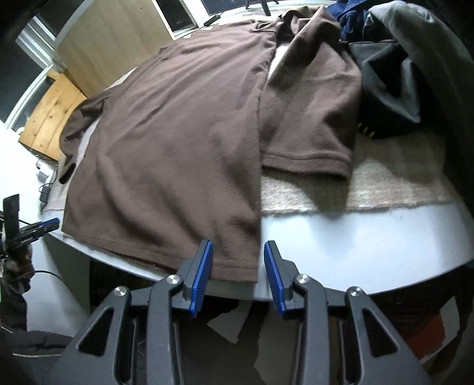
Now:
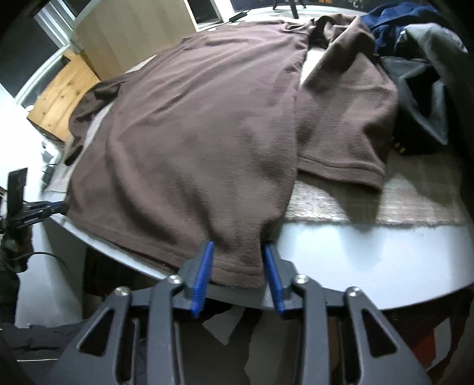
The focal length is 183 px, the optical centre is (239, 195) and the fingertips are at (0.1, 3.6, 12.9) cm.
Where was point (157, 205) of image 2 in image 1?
[144, 212]
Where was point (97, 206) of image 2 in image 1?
[93, 219]
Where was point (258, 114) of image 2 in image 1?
[226, 118]
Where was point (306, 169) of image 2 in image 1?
[271, 165]
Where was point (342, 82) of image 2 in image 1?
[305, 75]
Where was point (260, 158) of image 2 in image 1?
[228, 160]
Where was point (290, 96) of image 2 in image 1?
[254, 96]
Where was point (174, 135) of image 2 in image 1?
[155, 146]
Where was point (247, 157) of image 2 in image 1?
[218, 160]
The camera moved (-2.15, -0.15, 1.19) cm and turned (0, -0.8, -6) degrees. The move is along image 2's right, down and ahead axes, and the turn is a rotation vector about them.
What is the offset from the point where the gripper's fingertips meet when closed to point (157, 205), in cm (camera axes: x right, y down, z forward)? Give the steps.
Match in image 1: (144, 212)
Lens distortion: too large to triangulate
Depth by eye ≈ 15.5 cm
Right of the camera ≈ -7.4 cm
Down from the camera ≈ 0.9 cm
Offset = (right, down, depth) - fingertips = (-7.4, 0.9, 15.5) - (0.1, 3.6, 12.9) = (-7.5, -2.7, 2.6) cm
If I closed now, would that point be between the fingertips? no
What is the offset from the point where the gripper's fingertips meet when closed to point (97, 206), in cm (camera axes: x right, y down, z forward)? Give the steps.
Match in image 1: (93, 219)
Lens distortion: too large to triangulate
Depth by eye ≈ 19.2 cm
Right of the camera ≈ -19.1 cm
Down from the camera ≈ 1.6 cm
Offset = (right, down, depth) - fingertips = (-19.1, 1.6, 19.2) - (0.1, 3.6, 12.9) = (-19.2, -2.0, 6.3) cm
If I closed now, would that point be between the fingertips? no
